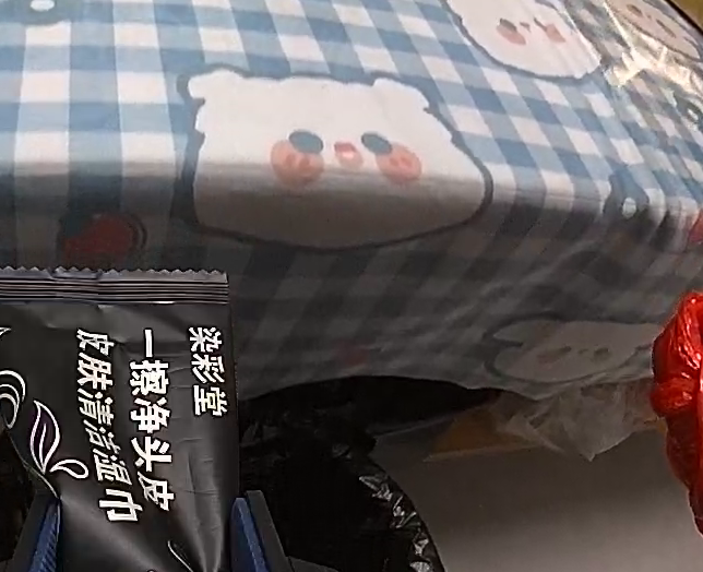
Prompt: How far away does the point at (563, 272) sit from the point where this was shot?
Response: 0.285 m

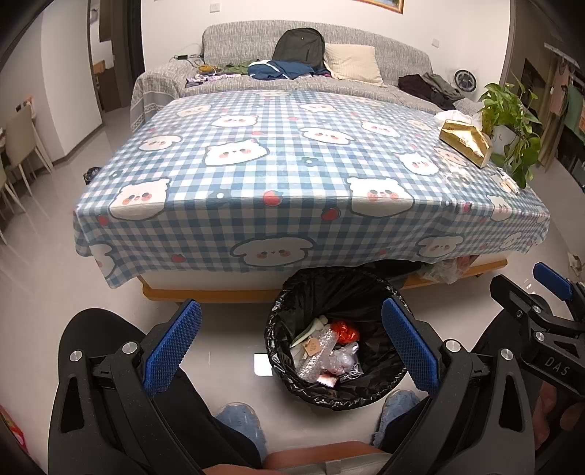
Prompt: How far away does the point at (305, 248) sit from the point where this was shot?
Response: 0.345 m

